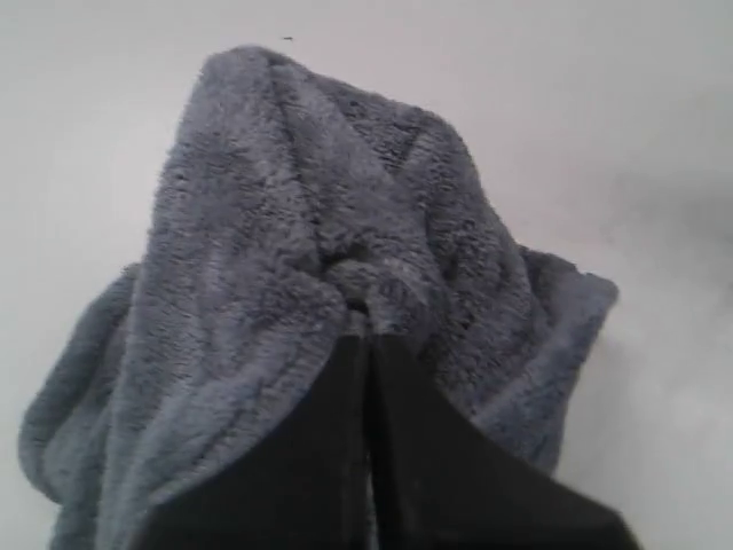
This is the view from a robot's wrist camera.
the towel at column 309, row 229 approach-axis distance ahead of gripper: 0.073 m
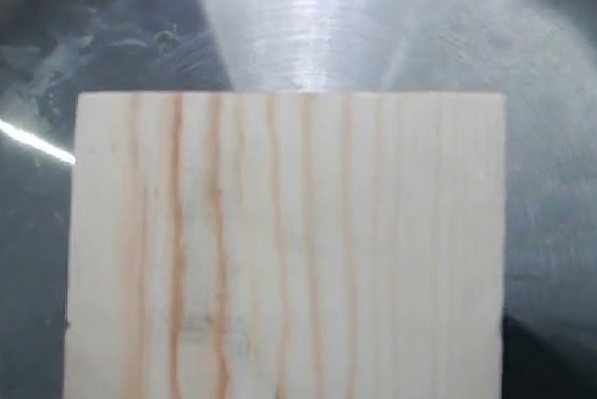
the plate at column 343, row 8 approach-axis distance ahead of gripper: 0.102 m
